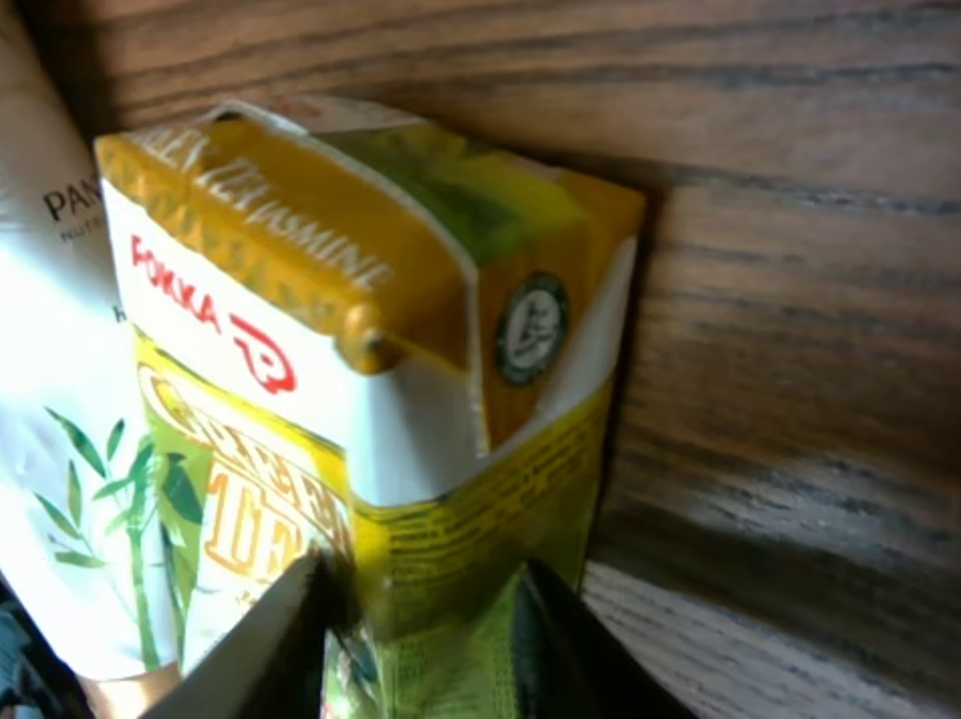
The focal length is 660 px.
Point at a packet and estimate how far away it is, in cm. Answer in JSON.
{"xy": [375, 268], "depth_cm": 5.7}
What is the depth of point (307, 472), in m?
0.071
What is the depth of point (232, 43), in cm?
10.9
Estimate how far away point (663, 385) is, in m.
0.081
